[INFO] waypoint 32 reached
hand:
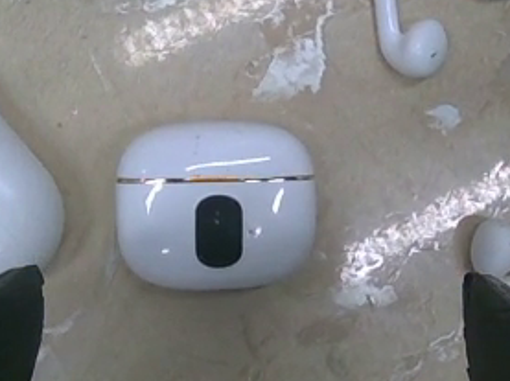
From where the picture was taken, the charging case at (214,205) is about 18.5 cm away.
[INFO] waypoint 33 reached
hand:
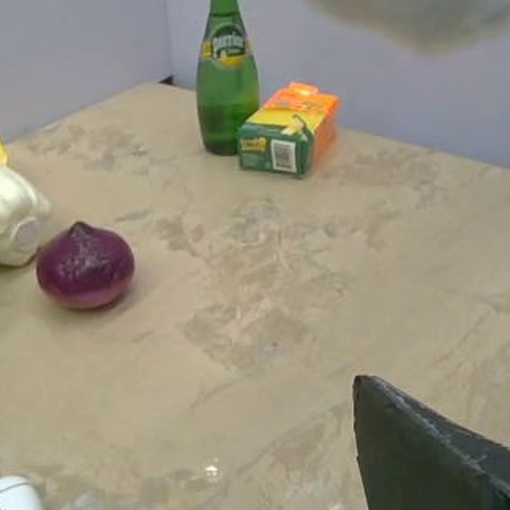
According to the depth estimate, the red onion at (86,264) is 45.9 cm from the camera.
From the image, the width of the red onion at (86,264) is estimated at 7.1 cm.
